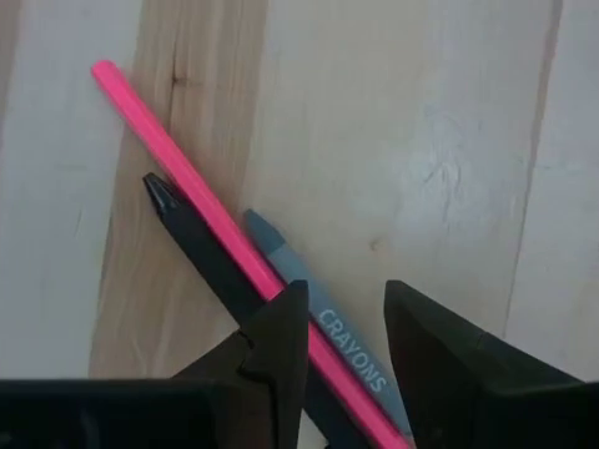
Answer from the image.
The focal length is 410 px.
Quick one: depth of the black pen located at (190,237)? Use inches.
4.9 inches
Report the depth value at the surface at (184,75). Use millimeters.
127 millimeters
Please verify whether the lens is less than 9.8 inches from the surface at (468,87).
yes
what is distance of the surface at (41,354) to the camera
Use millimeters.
128 millimeters
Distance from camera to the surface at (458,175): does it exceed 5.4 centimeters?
yes
